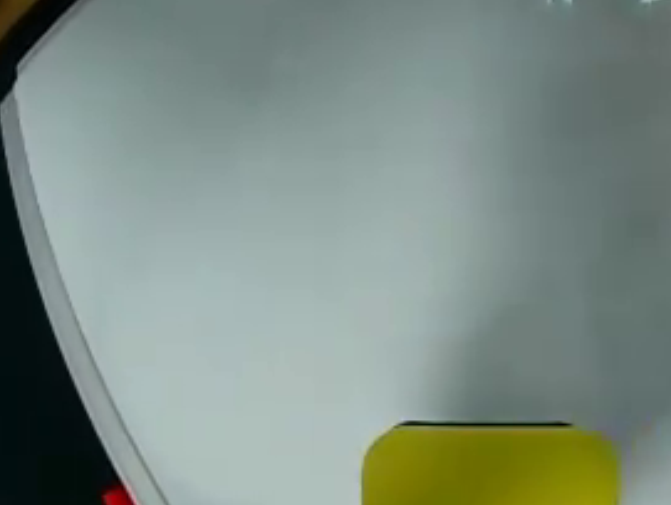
depth at pixel (328,325) - 19.3 centimetres
sensor-to-pixel (102,469) distance - 21.6 centimetres
distance camera to pixel (474,112) - 19.6 centimetres
Euclidean pixel (328,325)–pixel (290,55) - 12.6 centimetres
dist pixel (474,112) to pixel (179,313) - 14.3 centimetres
far object pixel (179,313) vs pixel (345,375) - pixel (179,313)
pixel (503,295)-pixel (290,55) closer to camera - pixel (503,295)
d(pixel (102,469), pixel (345,375)) - 13.1 centimetres
